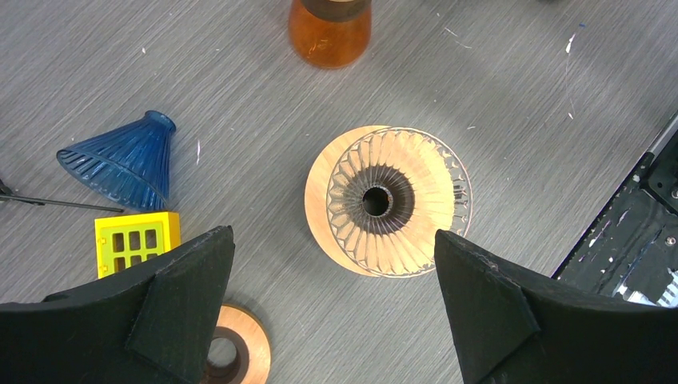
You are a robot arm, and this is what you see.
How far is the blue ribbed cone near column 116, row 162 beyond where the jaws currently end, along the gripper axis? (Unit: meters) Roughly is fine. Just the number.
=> 0.11
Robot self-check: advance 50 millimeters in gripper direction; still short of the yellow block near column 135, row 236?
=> yes
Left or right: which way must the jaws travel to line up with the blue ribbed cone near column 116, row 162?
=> left
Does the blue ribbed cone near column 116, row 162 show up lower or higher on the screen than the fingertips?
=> higher
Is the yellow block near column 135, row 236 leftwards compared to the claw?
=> yes
